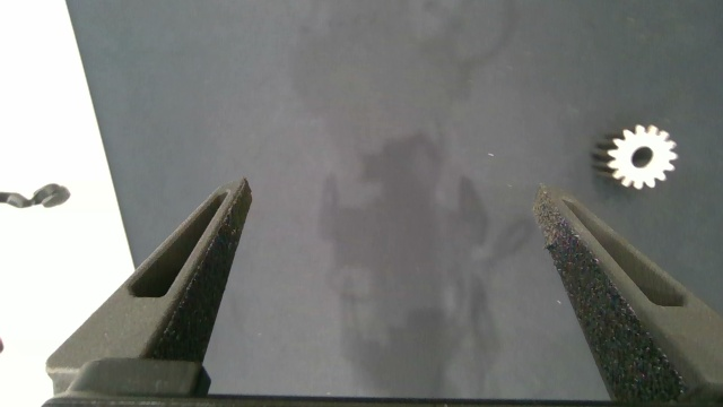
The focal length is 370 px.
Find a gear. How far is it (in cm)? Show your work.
Pixel: (634, 157)
Endpoints: (623, 132), (652, 187)
Apparent size = sqrt((652 - 623)^2 + (187 - 132)^2) = 62 px
Actual size: about 4.3 cm
Distance = focal length * actual size / apparent size = 370 * 4.3 / 62 = 25.7 cm
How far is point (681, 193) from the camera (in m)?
0.273
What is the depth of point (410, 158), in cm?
29.1
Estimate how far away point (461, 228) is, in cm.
29.6
